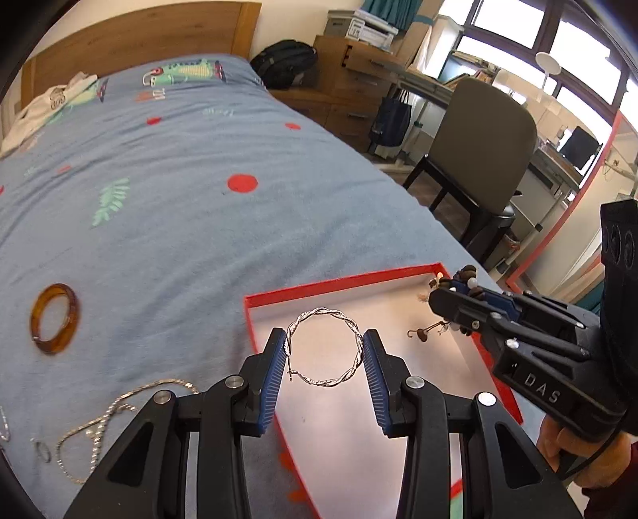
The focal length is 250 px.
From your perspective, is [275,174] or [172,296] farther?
[275,174]

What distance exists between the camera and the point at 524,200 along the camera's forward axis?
1.017 metres

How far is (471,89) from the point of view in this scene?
0.588 m

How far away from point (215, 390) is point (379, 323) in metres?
0.185

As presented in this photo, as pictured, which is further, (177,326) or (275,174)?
(275,174)

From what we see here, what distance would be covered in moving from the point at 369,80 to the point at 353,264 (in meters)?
1.579

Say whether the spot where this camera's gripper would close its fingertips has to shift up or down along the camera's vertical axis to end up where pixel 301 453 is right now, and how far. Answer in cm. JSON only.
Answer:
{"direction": "down", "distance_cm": 9.9}

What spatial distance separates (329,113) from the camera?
1.332 metres

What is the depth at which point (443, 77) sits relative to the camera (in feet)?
3.753

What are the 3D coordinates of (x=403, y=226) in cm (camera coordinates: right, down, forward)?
(11.8, -6.8, 34.8)

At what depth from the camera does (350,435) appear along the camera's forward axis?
16.1cm

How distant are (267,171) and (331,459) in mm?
373

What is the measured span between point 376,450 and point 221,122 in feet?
2.058

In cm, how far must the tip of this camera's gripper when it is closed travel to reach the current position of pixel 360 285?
9.9

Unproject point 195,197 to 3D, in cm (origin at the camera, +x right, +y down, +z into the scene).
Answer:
(-16.7, -9.8, 27.8)

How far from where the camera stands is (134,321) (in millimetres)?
163

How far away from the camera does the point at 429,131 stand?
1403mm

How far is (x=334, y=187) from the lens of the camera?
36.5cm

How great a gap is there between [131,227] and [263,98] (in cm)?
74.4

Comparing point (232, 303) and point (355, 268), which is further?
point (355, 268)

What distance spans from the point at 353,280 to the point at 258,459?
165mm

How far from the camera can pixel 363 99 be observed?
1330mm

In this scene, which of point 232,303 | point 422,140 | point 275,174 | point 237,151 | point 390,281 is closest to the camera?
point 232,303

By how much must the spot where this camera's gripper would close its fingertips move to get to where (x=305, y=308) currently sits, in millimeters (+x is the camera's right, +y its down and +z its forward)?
(-16, -3, 82)

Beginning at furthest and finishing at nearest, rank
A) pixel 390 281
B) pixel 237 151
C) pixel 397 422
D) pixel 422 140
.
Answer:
pixel 422 140
pixel 237 151
pixel 390 281
pixel 397 422

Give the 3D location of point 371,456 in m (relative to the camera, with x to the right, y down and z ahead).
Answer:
(0.038, 0.146, 0.152)

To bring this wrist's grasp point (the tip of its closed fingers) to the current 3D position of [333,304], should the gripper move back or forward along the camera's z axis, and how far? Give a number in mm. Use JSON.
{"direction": "forward", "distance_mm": 99}
